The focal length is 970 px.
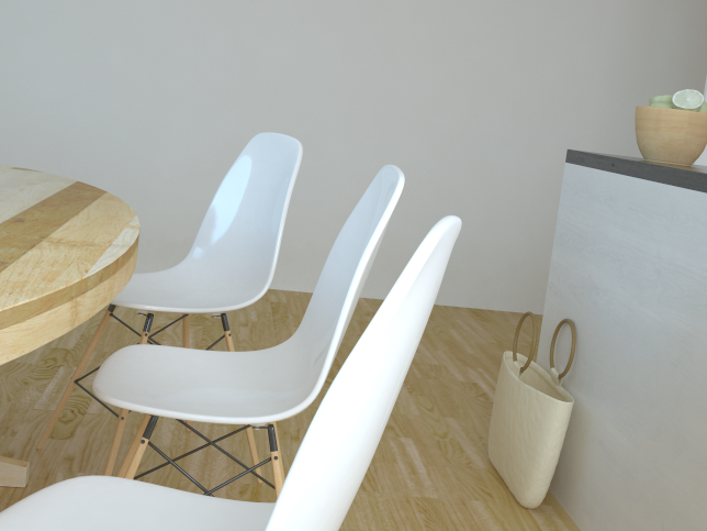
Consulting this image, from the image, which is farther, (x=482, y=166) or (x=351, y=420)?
(x=482, y=166)

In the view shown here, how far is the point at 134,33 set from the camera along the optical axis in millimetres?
4804

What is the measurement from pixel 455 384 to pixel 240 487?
138cm

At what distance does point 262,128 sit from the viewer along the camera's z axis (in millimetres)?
4960

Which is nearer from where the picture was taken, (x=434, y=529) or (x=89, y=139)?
(x=434, y=529)

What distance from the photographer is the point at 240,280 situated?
2583 millimetres

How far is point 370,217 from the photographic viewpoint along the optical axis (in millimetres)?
1839

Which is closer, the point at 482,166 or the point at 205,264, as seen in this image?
the point at 205,264

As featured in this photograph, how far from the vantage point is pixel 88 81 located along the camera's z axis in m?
4.82

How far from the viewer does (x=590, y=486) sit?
2.48 metres

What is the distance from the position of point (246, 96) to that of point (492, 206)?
142 cm

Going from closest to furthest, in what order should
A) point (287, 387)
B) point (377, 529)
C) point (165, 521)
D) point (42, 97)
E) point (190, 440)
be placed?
point (165, 521) < point (287, 387) < point (377, 529) < point (190, 440) < point (42, 97)

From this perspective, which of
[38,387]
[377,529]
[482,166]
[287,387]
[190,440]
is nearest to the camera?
[287,387]

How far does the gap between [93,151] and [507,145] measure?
214 cm

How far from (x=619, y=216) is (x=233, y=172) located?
106 centimetres

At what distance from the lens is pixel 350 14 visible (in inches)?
193

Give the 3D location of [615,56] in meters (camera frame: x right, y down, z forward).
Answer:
(1.39, -1.11, 5.10)

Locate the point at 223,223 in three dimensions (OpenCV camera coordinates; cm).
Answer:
(-36, -12, 271)

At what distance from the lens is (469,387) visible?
3.71 metres

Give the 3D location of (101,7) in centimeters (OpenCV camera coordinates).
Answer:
(-124, -127, 476)

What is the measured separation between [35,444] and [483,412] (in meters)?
1.51

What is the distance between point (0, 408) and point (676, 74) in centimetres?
386

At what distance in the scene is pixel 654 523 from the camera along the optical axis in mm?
2111
